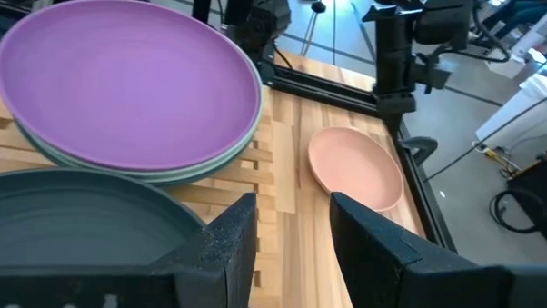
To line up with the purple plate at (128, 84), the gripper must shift left.
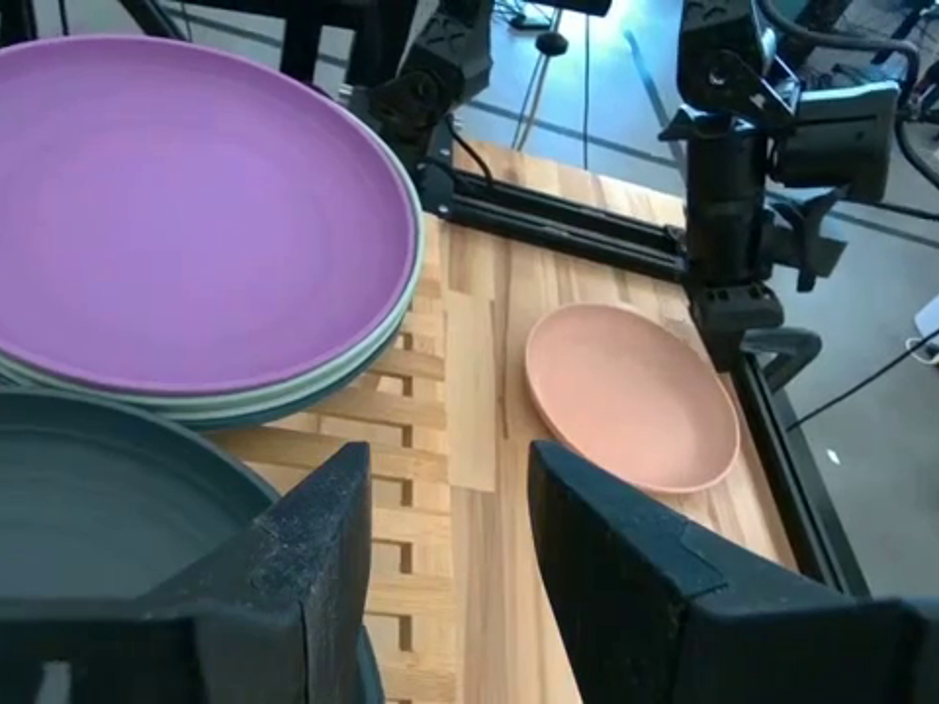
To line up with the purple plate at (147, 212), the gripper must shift left.
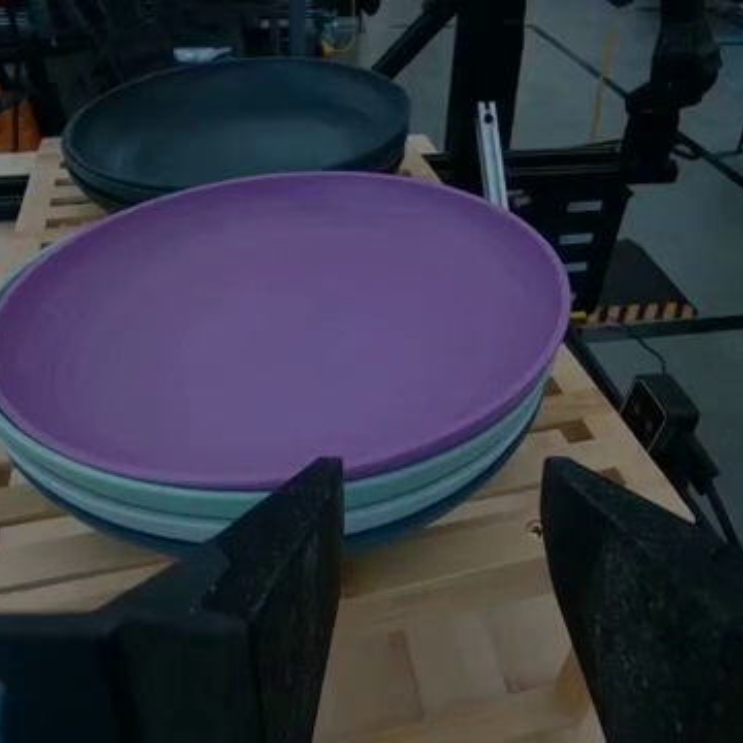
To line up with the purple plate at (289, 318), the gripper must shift left.
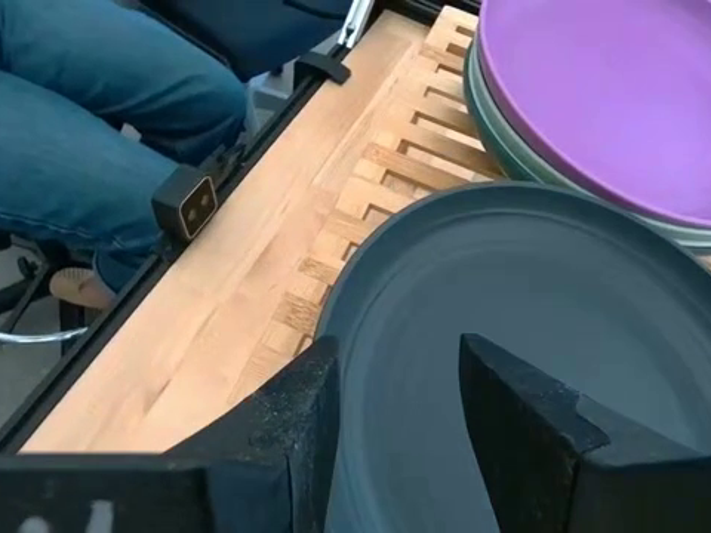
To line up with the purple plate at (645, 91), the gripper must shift right.
